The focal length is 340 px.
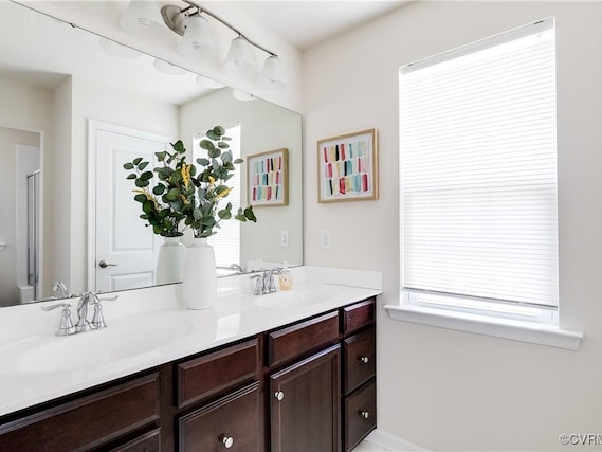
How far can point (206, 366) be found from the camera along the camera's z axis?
1043 mm

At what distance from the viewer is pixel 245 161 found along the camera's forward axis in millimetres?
1965

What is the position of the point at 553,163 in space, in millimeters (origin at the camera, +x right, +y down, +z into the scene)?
(1059, -262, 1494)

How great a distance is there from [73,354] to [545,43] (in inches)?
85.2

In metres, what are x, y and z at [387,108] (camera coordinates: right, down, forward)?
(0.48, -0.65, 1.92)

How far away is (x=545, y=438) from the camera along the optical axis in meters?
1.49

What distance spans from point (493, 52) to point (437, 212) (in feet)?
2.56

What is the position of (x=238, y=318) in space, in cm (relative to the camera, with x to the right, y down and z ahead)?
(-24, 36, 133)

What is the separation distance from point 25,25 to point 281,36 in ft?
4.39

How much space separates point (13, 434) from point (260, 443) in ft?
2.64

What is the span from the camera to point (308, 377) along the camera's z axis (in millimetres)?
1465

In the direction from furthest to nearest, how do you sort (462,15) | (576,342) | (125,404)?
(462,15), (576,342), (125,404)

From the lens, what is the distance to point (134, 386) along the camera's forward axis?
2.85ft

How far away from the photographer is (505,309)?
162cm

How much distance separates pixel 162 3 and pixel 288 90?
2.90 ft

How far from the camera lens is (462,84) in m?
1.72

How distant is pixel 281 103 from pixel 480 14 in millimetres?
1092

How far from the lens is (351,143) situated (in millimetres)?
2028

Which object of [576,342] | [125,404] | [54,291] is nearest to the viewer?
[125,404]

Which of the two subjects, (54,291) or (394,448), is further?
(394,448)

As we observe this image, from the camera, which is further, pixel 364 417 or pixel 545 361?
pixel 364 417

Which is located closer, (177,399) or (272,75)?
(177,399)

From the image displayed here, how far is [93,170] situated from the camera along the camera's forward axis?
1321 millimetres
